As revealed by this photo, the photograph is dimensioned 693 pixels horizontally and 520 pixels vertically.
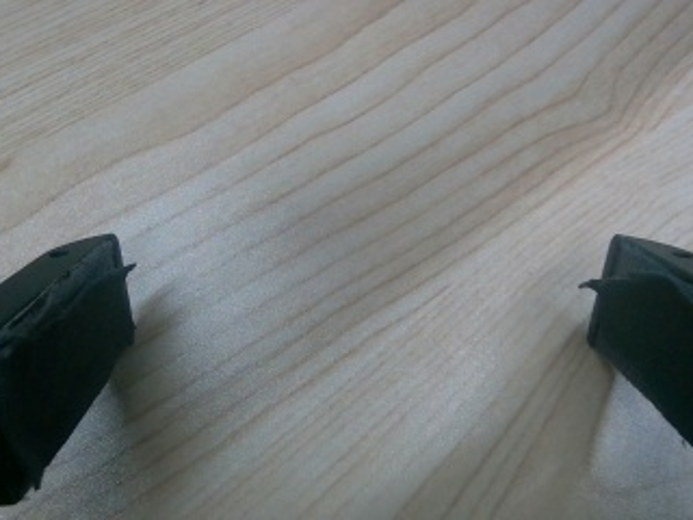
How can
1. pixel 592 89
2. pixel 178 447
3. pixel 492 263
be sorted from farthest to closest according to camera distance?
1. pixel 592 89
2. pixel 492 263
3. pixel 178 447

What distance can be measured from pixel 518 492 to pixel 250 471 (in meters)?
0.048

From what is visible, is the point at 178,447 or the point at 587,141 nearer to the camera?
the point at 178,447

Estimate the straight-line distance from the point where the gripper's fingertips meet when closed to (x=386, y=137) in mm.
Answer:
32

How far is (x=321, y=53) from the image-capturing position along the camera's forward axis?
123mm

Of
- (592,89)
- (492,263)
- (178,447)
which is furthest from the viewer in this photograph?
(592,89)

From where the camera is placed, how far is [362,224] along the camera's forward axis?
10.5cm

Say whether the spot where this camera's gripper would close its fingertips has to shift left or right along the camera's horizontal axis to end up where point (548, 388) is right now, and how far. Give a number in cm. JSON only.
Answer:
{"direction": "right", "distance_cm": 3.4}

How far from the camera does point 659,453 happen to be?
0.089m

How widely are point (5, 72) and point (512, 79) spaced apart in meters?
0.130

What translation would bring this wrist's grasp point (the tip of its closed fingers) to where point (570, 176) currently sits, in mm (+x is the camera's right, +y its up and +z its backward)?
(48, 22, -2)

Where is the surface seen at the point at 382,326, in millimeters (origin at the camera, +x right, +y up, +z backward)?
(7, -13, -96)

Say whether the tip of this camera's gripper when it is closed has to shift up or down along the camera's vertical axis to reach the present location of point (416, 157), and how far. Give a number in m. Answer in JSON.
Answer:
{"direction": "up", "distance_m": 0.027}

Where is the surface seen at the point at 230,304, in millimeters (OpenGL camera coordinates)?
(-24, -9, -95)

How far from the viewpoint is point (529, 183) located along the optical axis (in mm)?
112

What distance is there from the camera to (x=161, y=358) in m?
0.090

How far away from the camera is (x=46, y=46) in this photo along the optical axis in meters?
0.118

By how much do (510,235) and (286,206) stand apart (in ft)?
0.165

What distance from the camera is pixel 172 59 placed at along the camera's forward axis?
119 mm

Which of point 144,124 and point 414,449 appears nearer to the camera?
point 414,449

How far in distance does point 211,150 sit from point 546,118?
3.27 inches

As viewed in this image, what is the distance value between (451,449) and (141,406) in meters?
0.058

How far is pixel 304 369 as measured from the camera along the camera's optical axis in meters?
0.090

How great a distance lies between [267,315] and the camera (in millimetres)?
95

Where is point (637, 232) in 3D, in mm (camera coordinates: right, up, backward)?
(65, 6, -108)
